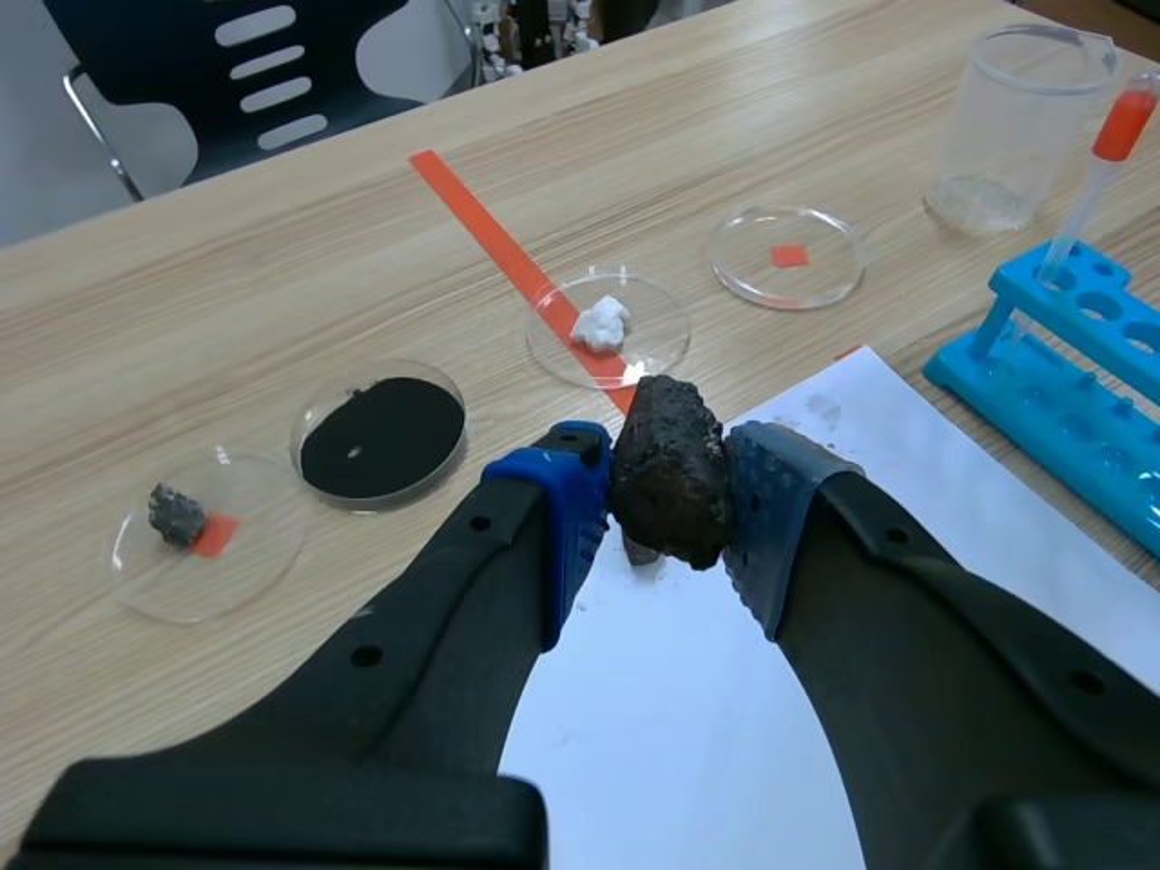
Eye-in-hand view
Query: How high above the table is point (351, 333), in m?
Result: 0.000
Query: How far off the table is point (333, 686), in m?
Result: 0.216
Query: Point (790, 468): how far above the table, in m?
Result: 0.189
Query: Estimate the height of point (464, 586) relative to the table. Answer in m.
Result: 0.207
